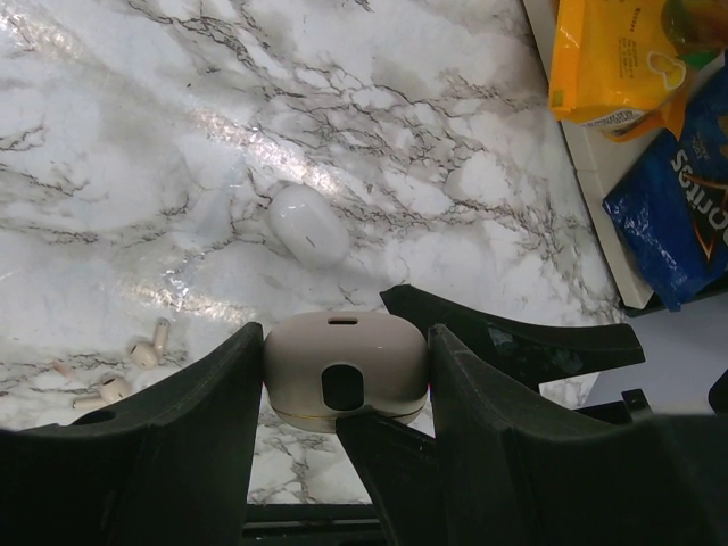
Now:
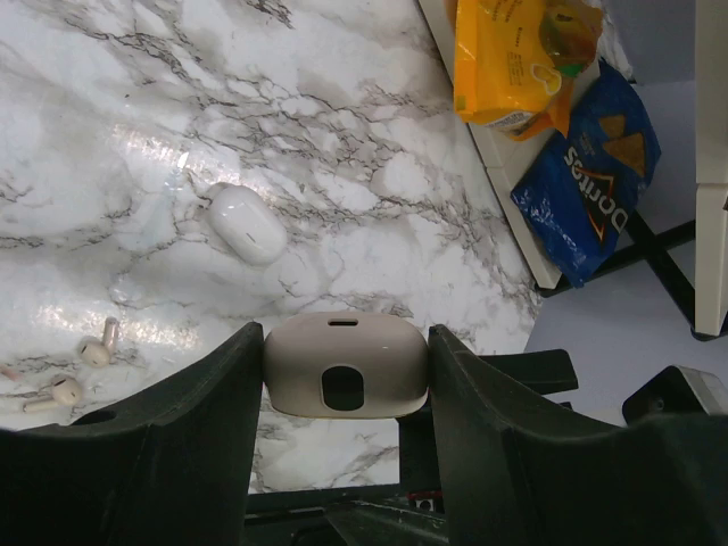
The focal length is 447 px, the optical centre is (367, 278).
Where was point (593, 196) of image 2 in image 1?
[702, 207]
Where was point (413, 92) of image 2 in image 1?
[500, 84]
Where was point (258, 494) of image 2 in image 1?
[301, 504]
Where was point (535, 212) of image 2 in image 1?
[630, 223]
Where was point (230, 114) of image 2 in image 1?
[296, 106]
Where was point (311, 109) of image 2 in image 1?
[385, 102]
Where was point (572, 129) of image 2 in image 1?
[686, 128]
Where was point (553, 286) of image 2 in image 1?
[642, 305]
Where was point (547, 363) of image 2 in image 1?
moved
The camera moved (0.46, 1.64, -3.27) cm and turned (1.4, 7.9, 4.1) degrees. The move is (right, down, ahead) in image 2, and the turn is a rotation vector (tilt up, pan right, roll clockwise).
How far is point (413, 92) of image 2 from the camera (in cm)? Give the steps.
Match in image 1: (500, 84)
Lens distortion: small
Corrected for the turn = (500, 84) rotated by (-1.4, -7.9, -4.1) degrees = (421, 96)
Parallax in x = 421 - 413 = 8 px, too small to triangulate
Estimated depth ≈ 42.0 cm
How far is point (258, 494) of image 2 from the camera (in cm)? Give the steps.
Match in image 1: (301, 504)
Lens distortion: small
Corrected for the turn = (301, 504) rotated by (-1.4, -7.9, -4.1) degrees = (253, 531)
Parallax in y = 531 - 494 = 37 px
Pixels from centre = 531 - 278 = 253 px
Depth = (focal length · move down - pixels from centre · move ahead) / parallax = (447 · 1.64 - 253 · (-3.27)) / 37 = (733.08 - (-827.31)) / 37 = 1560.39 / 37 = 42.2 cm
